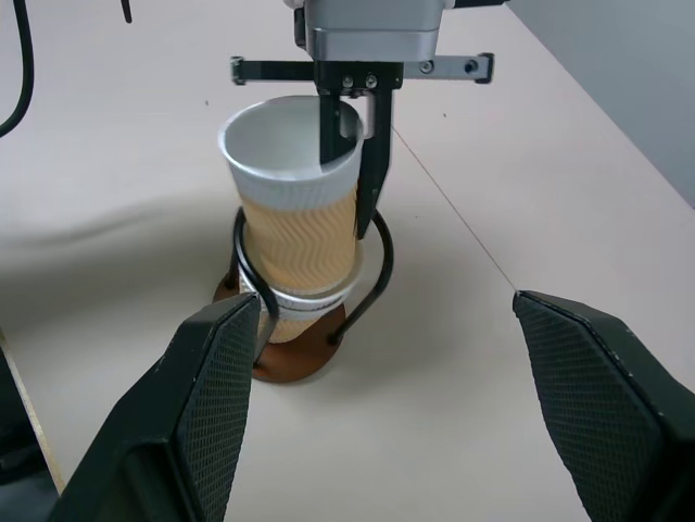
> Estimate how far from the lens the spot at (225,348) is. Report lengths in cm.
7.7 cm
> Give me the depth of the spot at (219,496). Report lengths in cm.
7.2 cm
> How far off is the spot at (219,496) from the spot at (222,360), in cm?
2.2 cm
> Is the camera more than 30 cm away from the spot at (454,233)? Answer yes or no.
yes
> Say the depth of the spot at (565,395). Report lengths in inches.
3.2 in
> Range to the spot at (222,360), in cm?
7.4 cm
